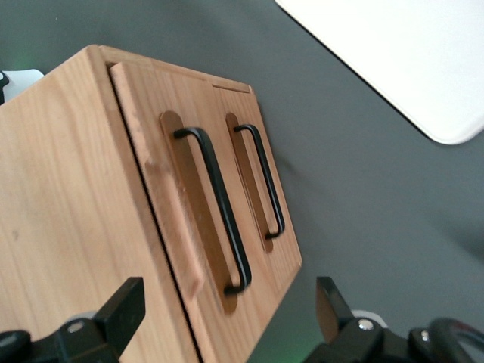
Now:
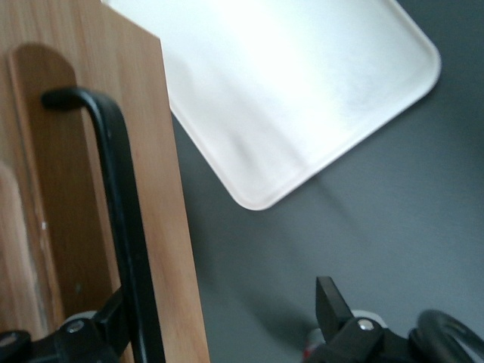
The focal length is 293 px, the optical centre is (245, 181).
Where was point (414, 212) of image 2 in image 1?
out of view
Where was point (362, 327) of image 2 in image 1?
on the gripper
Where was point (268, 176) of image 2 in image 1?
[461, 112]
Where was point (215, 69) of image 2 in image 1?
[395, 27]
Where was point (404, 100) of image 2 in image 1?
out of view
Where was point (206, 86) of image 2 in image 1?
[386, 44]
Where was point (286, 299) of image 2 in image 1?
out of view
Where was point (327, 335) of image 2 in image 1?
on the gripper
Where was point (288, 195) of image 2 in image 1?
out of view
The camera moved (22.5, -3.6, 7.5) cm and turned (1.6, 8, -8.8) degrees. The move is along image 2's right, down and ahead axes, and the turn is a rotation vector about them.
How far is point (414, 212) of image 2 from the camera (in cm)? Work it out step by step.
In image 1: out of view, so can't triangulate
Depth by eye ≈ 32.1 cm
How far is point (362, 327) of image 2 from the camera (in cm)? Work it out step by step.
In image 1: it moves with the camera, so can't triangulate
Depth by eye ≈ 9.3 cm
